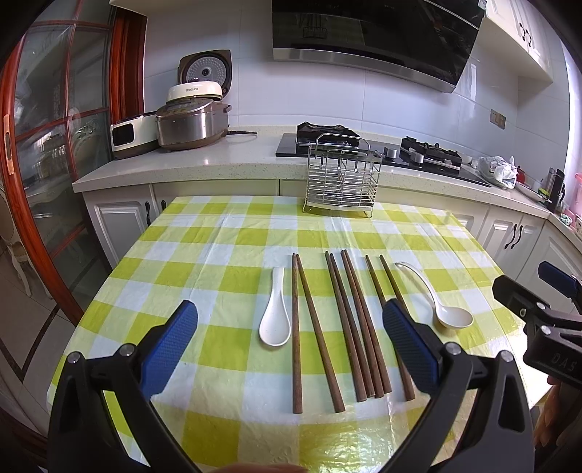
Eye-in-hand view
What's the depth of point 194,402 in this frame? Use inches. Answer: 6.7 in
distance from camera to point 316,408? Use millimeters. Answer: 176 mm
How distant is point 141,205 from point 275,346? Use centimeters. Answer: 62.9 cm
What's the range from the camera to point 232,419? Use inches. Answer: 6.4 in
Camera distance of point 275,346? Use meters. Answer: 0.238 m
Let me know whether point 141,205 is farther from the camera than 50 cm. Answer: yes
